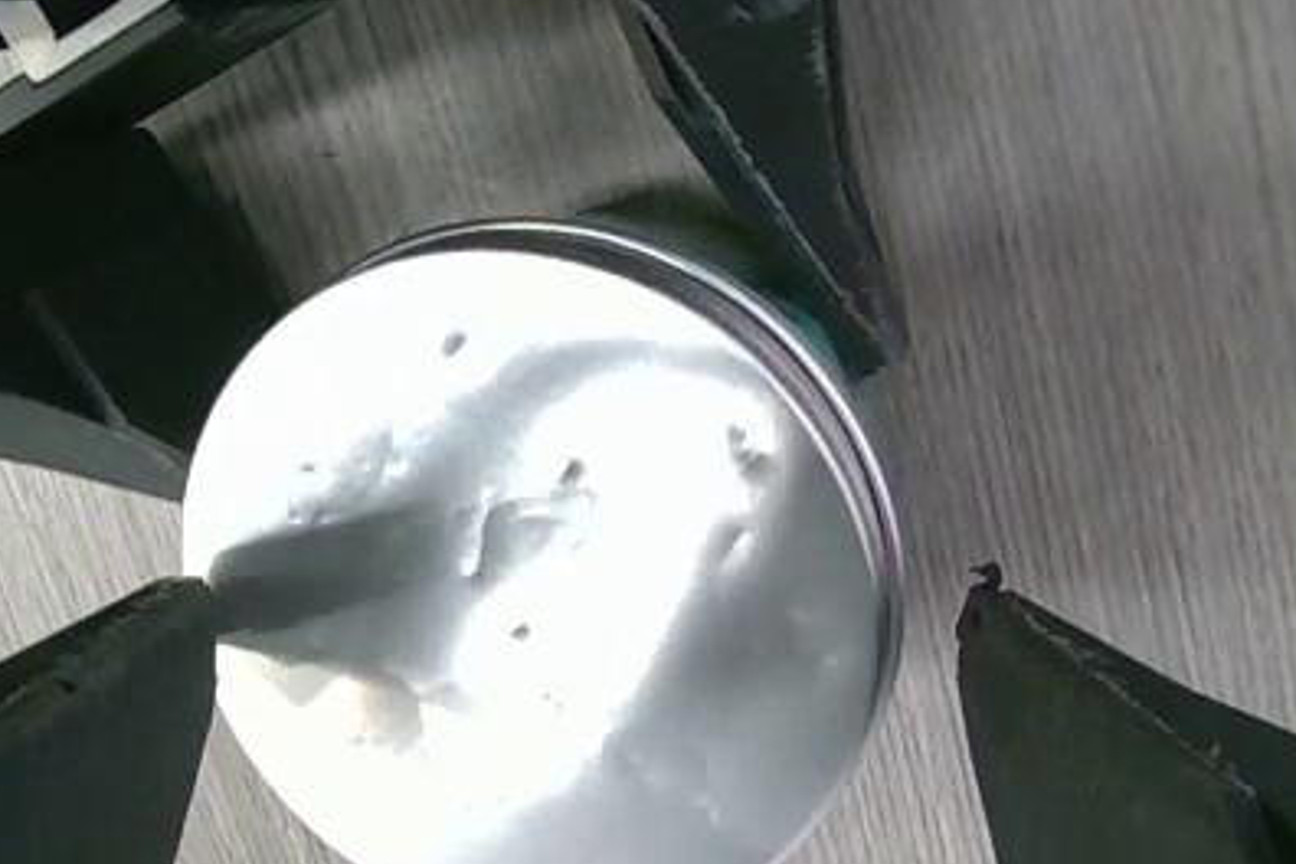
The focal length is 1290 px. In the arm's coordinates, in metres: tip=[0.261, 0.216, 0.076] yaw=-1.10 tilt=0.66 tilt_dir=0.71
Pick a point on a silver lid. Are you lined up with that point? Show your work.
Silver lid: pixel (548, 551)
Going straight down, the gripper lands at: (583, 624)
Error right in the image ≈ -0.002 m
Error up in the image ≈ 0.011 m
Image right, in the arm's axes = (cos(yaw), sin(yaw)) = (cos(-1.10), sin(-1.10)) = (0.454, -0.891)
Image up, in the arm's axes = (-sin(yaw), cos(yaw)) = (0.891, 0.454)
Move = error right · image right + error up · image up = -0.002 · (0.454, -0.891) + 0.011 · (0.891, 0.454) = (0.009, 0.007) m
Target = tip + move = (0.261, 0.216) + (0.009, 0.007) = (0.270, 0.223) m
Length of the move = √(0.009² + 0.007²) = 0.011 m
Lined up (within 0.02 m)? 0.011 < 0.02, so yes
